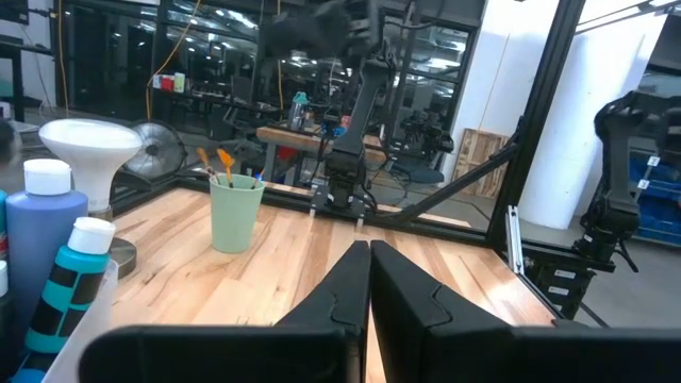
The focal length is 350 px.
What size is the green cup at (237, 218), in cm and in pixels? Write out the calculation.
Actual span ≈ 12.2 cm
Opposite edges: (237, 175), (237, 252)
Span in the image = 252 − 175 = 77 px
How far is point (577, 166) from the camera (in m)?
3.66
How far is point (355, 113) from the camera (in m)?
0.76
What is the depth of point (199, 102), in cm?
375.9
